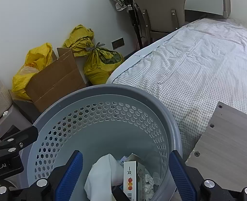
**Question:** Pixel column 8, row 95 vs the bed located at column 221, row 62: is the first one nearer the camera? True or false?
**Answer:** false

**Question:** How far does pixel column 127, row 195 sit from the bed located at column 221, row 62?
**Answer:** 55.0 cm

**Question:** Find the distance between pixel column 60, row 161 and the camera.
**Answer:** 28.9 cm

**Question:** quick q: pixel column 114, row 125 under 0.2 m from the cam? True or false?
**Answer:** false

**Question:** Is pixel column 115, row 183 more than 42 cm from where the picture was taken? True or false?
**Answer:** false

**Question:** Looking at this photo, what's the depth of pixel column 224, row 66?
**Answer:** 45.4 cm

